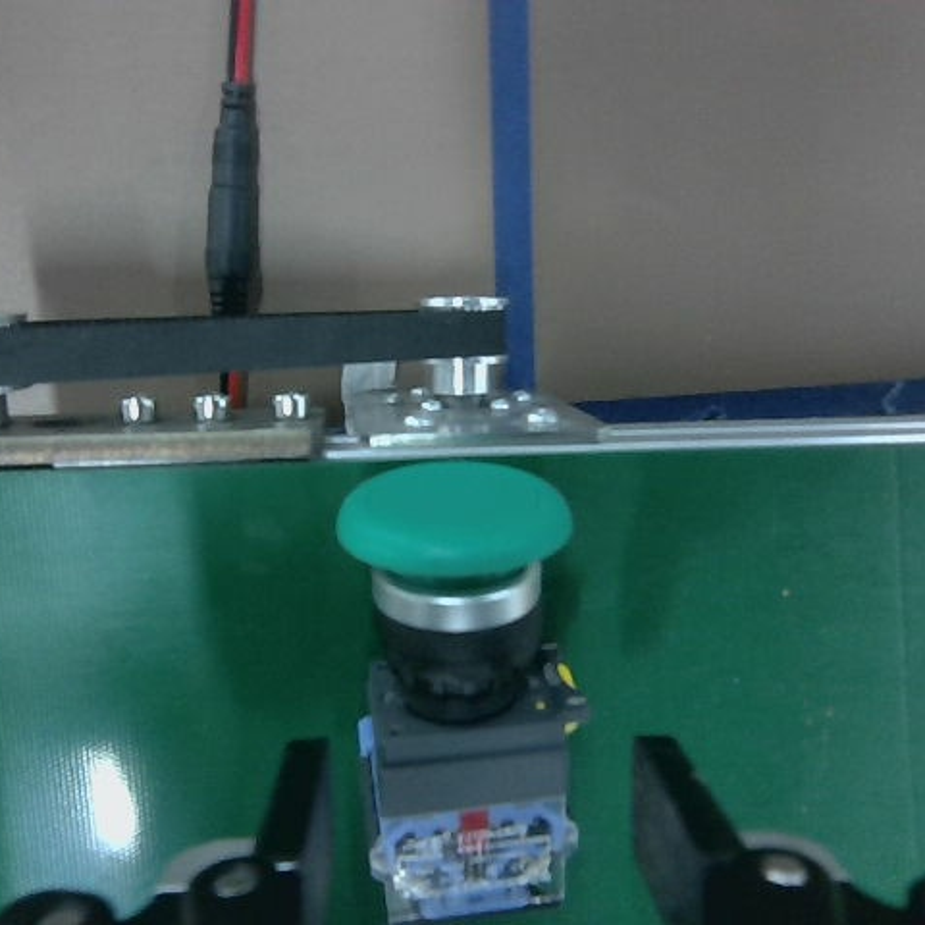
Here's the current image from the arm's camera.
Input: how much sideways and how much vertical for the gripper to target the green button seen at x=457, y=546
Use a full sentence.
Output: Relative to where the gripper currently aims, the green button seen at x=457, y=546 lies 0.004 m left and 0.045 m up.
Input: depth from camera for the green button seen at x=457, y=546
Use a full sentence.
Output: The green button seen at x=457, y=546 is at a depth of 0.147 m.
